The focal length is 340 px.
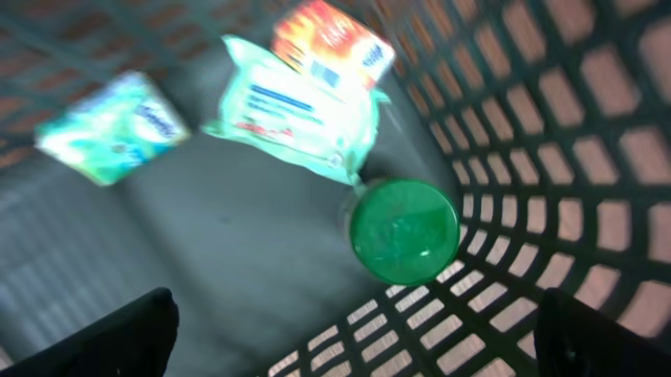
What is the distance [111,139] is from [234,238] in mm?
109

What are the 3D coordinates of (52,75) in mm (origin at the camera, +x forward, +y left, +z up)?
(187, 158, 63)

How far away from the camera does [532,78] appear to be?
6.26 inches

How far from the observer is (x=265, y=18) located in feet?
0.795

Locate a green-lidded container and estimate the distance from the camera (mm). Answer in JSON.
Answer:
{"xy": [404, 230], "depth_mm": 196}

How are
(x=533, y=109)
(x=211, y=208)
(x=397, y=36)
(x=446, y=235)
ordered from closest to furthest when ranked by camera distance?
(x=533, y=109), (x=446, y=235), (x=397, y=36), (x=211, y=208)

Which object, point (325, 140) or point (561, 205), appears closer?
point (561, 205)

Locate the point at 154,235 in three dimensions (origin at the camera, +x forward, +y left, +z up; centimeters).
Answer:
(26.4, 14.2, -3.6)

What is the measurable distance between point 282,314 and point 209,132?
0.510 ft

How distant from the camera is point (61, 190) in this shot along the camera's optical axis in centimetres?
25.6

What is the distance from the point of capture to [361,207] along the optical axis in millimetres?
196

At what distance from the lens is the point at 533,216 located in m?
0.207

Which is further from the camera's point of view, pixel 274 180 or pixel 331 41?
pixel 274 180

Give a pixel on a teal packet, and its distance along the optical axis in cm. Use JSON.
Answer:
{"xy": [110, 125], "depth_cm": 21.4}

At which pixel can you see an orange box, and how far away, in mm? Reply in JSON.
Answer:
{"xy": [334, 39], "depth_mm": 238}

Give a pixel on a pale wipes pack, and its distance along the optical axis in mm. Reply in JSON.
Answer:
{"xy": [299, 110], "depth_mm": 246}

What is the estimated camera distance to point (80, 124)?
8.22 inches

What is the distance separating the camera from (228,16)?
0.731 ft

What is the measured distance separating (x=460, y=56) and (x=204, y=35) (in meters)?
0.165

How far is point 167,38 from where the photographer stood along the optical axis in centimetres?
21.0

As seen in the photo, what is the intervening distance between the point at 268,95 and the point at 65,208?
0.179 metres
